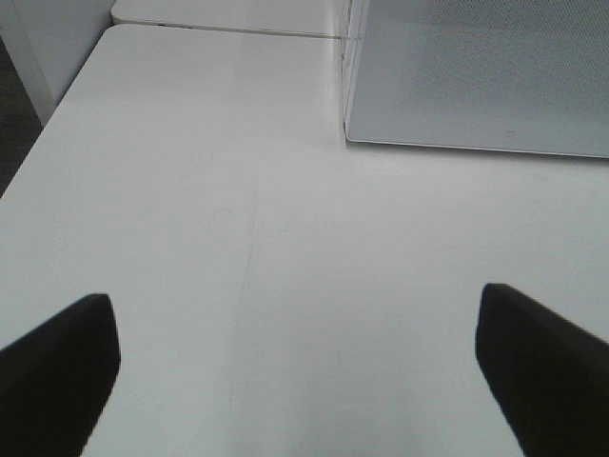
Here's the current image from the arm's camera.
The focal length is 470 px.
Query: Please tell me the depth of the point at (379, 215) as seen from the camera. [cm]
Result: The depth is 48.0 centimetres.
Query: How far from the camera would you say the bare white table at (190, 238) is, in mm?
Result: Approximately 450 millimetres.
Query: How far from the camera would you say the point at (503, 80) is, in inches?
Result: Close to 18.2 inches.
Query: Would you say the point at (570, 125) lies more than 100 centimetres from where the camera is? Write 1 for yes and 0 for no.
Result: 0
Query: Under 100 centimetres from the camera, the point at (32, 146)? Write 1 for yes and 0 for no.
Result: 1
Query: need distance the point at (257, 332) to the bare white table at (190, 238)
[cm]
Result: 11.8 centimetres
